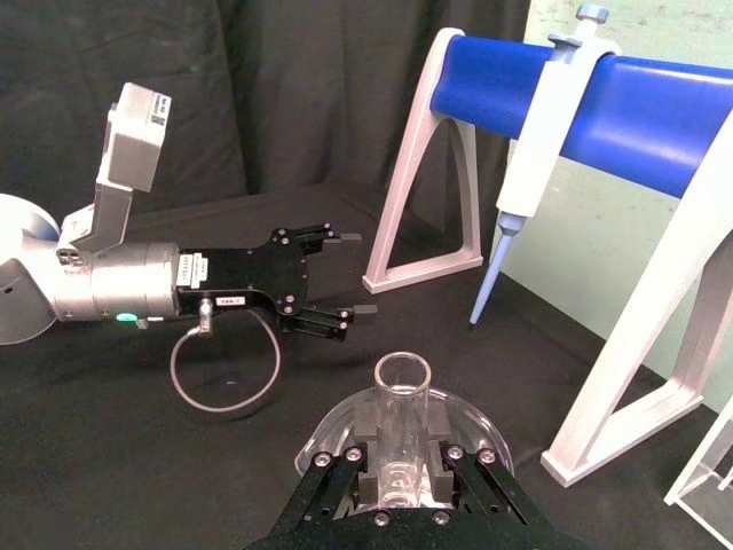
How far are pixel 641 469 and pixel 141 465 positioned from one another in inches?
14.75

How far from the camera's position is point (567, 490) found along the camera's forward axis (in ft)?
1.063

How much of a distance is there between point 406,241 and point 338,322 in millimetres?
316

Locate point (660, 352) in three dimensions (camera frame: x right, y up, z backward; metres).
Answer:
(0.470, -0.122, -0.714)

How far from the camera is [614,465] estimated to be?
1.116 ft

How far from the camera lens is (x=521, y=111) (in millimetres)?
350

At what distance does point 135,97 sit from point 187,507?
26.1cm

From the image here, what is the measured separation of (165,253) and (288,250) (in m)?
0.092

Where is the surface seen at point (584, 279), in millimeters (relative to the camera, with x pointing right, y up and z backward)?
(396, -6, -811)

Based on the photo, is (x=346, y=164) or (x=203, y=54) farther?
(x=346, y=164)

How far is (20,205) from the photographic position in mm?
322

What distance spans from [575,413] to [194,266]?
0.966 feet

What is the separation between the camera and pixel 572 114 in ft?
0.981

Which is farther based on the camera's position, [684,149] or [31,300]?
[31,300]

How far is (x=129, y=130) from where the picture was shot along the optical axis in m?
0.222

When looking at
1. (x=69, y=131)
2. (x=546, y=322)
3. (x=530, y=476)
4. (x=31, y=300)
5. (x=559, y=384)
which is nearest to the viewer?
(x=31, y=300)

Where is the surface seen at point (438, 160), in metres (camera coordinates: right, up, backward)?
(0.137, 0.218, -0.855)

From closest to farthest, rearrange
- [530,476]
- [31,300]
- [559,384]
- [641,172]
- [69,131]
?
[641,172]
[31,300]
[530,476]
[559,384]
[69,131]

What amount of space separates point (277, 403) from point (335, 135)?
534 mm

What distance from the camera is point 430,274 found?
0.558 metres

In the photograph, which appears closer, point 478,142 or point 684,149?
point 684,149

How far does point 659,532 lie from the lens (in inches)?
11.82

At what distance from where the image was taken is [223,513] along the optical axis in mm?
302
